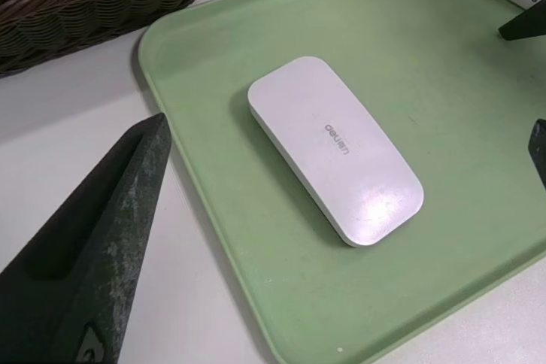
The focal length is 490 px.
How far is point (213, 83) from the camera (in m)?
0.344
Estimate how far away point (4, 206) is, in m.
0.297
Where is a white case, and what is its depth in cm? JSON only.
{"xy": [333, 144], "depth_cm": 30.2}
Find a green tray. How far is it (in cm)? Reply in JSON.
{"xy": [377, 13], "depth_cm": 38.5}
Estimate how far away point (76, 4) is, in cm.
27.5
